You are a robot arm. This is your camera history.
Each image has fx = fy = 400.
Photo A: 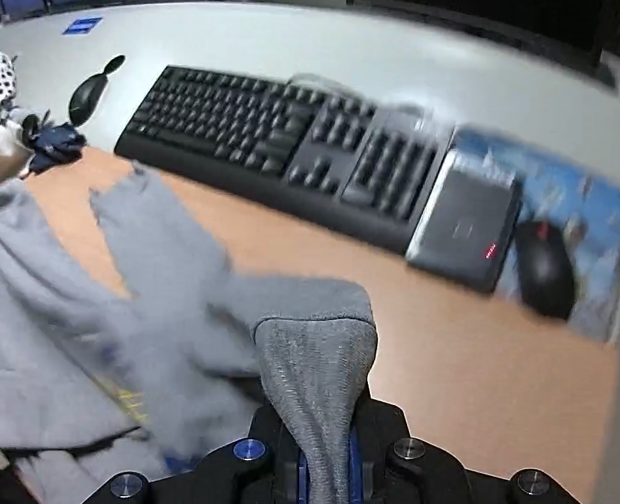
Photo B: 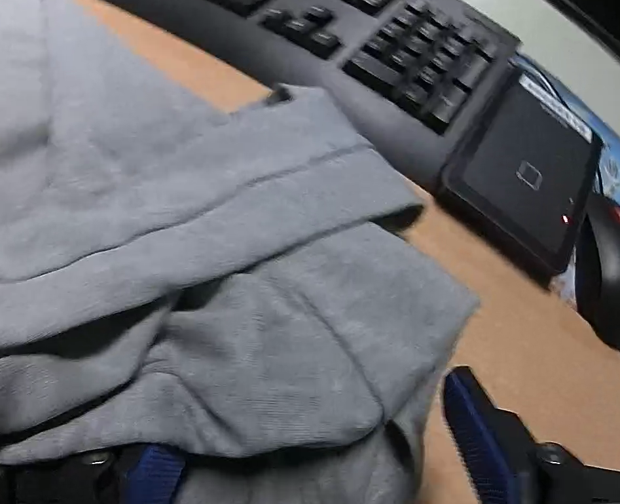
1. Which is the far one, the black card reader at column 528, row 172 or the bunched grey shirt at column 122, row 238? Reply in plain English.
It would be the black card reader.
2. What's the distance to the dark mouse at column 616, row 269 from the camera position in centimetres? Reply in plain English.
That's 20.1 cm.
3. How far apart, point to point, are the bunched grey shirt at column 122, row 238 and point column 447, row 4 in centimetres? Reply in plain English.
Roughly 28.2 cm in a straight line.
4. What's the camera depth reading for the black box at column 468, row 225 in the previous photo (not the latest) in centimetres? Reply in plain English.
About 38.7 cm from the camera.
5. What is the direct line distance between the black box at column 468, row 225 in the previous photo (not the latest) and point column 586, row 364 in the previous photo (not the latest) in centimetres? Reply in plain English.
Straight line: 19.0 cm.
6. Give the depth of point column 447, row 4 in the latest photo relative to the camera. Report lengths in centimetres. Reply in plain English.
I'd say 25.7 cm.
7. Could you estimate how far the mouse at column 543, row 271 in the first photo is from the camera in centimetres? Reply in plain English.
34.7 cm, roughly.
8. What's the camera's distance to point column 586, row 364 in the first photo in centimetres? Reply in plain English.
Close to 32.0 cm.
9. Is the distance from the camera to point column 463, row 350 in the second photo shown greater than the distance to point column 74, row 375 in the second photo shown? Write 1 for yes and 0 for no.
1
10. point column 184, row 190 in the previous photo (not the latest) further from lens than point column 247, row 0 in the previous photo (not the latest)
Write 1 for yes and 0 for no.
0
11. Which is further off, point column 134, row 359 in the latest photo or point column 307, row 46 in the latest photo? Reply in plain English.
I'd go with point column 307, row 46 in the latest photo.
